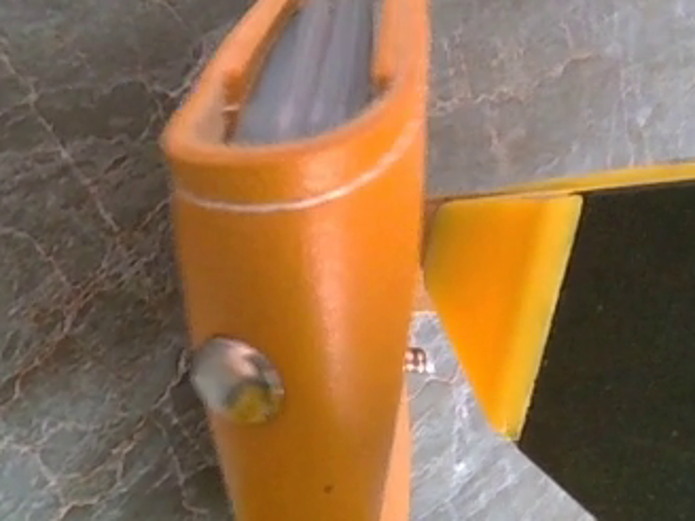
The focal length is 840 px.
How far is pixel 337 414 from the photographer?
0.197ft

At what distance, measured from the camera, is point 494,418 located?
0.119 m

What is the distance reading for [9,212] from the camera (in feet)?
0.343

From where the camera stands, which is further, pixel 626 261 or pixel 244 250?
pixel 626 261

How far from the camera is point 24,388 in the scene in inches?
4.37

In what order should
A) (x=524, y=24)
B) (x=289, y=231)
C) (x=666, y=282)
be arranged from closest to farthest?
(x=289, y=231) < (x=666, y=282) < (x=524, y=24)

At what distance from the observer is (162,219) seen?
0.122 metres

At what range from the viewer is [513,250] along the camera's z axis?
0.383ft

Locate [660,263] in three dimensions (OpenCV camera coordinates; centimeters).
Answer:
(3.9, 0.0, 10.5)

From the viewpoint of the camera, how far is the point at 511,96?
17.8 centimetres

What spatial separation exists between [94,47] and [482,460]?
0.445 ft

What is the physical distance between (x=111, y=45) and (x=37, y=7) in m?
0.011

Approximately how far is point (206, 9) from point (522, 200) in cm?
5.3

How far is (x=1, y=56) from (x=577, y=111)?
0.138m

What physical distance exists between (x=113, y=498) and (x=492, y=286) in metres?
0.066

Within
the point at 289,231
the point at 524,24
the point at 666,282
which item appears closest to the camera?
the point at 289,231

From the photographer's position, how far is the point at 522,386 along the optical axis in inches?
4.55

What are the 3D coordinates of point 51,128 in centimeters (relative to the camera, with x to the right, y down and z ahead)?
(-3.8, -1.7, 10.6)

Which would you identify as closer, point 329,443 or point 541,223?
point 329,443

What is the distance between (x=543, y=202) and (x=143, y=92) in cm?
5.7

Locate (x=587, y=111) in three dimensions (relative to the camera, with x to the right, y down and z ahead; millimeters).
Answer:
(57, -36, 201)

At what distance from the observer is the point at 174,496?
13.4 centimetres

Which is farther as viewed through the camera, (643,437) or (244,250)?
(643,437)
